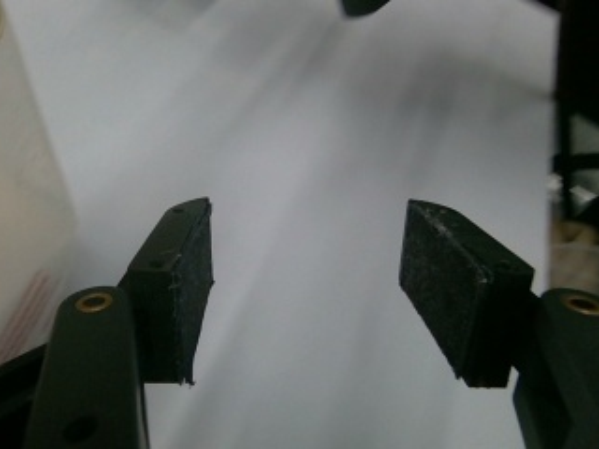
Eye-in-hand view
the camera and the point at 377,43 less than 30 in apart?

yep

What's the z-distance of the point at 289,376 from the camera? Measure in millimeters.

180 mm

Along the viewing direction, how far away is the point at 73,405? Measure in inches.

1.9 in

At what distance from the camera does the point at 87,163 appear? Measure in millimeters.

194 mm

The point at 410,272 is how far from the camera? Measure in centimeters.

10.5 cm

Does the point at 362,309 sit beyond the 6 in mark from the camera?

yep

